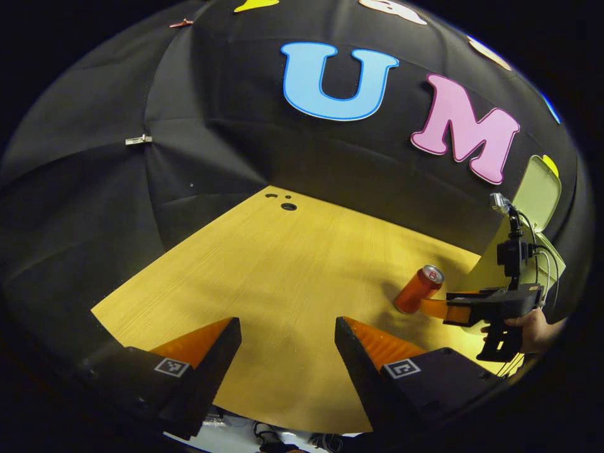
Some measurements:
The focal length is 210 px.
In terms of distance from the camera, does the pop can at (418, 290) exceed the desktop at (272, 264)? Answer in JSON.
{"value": false}
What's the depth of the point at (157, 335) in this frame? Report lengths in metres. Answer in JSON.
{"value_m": 0.198}
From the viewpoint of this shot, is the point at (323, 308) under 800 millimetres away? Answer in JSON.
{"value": true}
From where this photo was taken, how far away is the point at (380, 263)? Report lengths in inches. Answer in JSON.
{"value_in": 19.4}
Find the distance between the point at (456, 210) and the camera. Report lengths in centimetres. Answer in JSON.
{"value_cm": 53.9}
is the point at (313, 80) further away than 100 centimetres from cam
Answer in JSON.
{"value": false}
